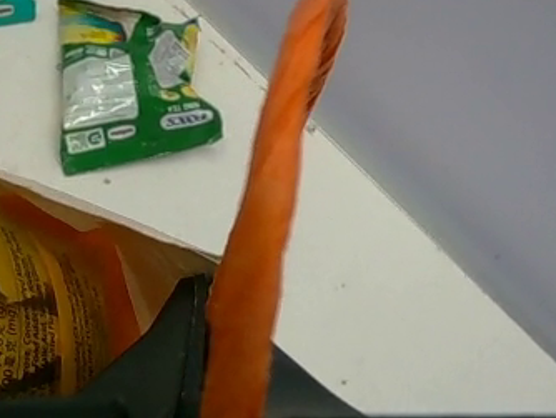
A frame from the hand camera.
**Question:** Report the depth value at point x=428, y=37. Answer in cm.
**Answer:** Its depth is about 56.8 centimeters.

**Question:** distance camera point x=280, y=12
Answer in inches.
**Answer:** Its depth is about 24.6 inches.

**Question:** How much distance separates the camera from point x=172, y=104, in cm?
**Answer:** That's 50.8 centimeters.

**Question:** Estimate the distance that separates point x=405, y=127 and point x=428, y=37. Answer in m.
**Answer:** approx 0.096 meters

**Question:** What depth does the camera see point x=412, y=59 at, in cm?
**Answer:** Roughly 58.7 centimeters from the viewpoint.

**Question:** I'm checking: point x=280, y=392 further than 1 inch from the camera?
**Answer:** Yes

